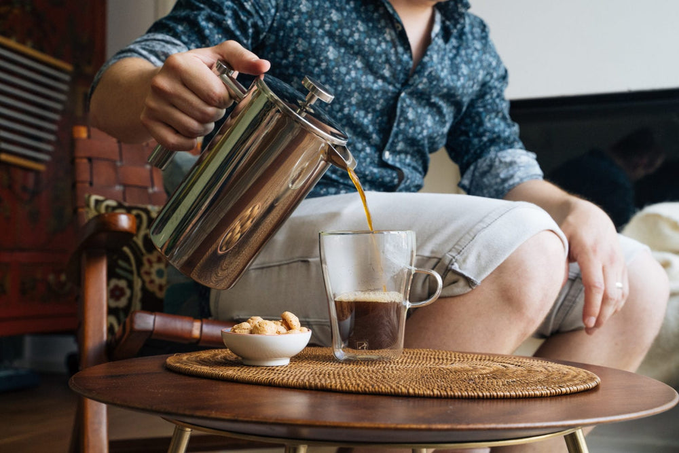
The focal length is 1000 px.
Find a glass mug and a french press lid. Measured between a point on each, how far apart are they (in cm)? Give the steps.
Glass mug: pixel (369, 291), depth: about 92.6 cm
French press lid: pixel (303, 105), depth: about 94.4 cm
Offset across the image: about 18.4 cm
Depth offset = 94.4 - 92.6 = 1.8 cm
Straight-line distance = sqrt(offset across the image^2 + depth offset^2) = sqrt(18.4^2 + 1.8^2) = 18.5 cm
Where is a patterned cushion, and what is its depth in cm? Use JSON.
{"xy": [132, 264], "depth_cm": 185.9}
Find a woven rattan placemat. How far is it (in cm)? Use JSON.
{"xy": [396, 374], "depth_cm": 86.9}
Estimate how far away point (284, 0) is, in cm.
145.2
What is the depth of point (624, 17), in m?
2.619
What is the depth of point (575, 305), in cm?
137.3
